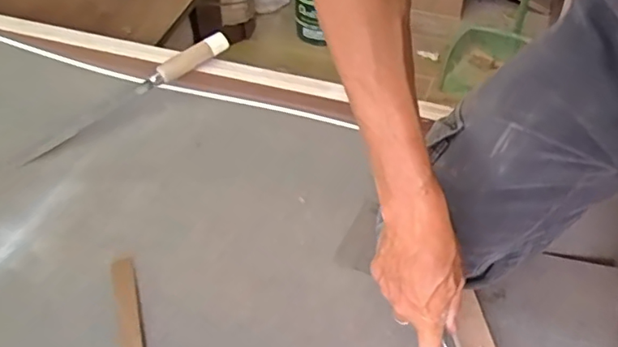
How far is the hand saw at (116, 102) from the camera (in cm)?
76.8
